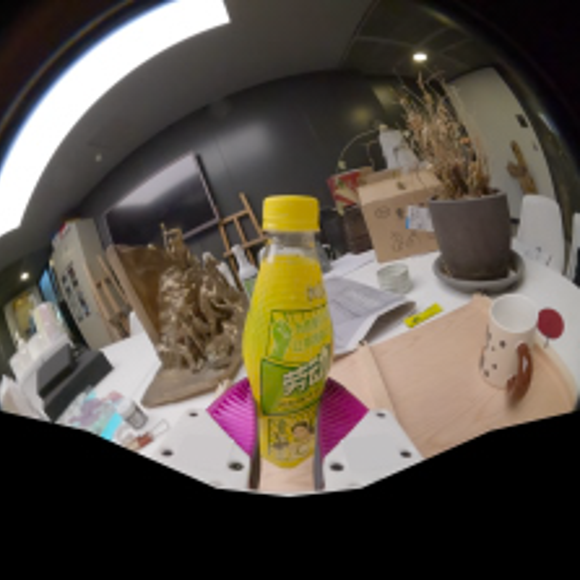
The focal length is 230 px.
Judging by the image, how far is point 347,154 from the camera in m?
2.132

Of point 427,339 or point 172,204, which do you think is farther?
point 172,204

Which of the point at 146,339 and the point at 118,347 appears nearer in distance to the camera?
the point at 146,339

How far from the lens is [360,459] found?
0.210ft

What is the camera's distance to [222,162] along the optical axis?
6.977ft

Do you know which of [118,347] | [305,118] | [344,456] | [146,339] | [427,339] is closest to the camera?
[344,456]

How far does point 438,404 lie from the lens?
21.5cm

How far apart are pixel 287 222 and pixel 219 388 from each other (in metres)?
0.404

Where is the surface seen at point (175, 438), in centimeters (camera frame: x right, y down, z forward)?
(-4.8, 6.3, 7.1)

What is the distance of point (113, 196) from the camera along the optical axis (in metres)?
2.112

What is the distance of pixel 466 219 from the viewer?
0.320 meters

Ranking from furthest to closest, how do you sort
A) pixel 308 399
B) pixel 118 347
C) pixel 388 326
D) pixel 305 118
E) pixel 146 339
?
pixel 305 118 > pixel 118 347 > pixel 146 339 > pixel 388 326 > pixel 308 399

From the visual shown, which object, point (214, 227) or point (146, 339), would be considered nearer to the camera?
point (146, 339)

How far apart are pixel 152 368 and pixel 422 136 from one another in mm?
1054

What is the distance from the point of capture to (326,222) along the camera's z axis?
2.180m

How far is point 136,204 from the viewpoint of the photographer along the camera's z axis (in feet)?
6.928

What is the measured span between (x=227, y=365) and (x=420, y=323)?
1.307 ft

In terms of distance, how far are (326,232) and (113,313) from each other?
270.8cm

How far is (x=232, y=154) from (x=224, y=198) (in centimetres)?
51.7

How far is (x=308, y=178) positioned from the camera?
2214 millimetres

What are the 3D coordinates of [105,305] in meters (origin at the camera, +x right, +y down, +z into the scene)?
(-2.284, 0.191, 2.101)

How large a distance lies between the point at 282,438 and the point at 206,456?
0.071 m

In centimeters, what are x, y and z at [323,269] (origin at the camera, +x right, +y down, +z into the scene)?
(13.1, -8.1, 87.7)
